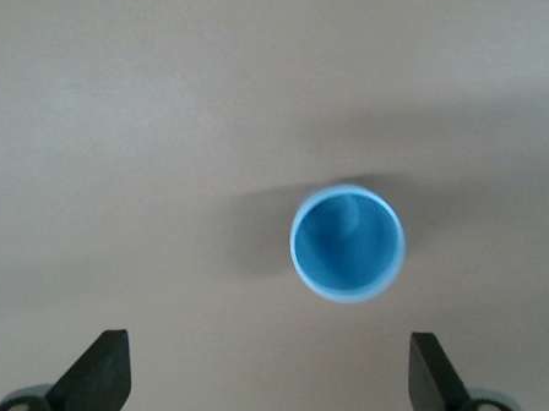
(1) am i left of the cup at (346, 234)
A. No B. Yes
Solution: B.
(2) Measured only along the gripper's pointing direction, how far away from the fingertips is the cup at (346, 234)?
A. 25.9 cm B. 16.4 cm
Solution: A.
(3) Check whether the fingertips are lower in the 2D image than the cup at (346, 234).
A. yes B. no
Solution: A.
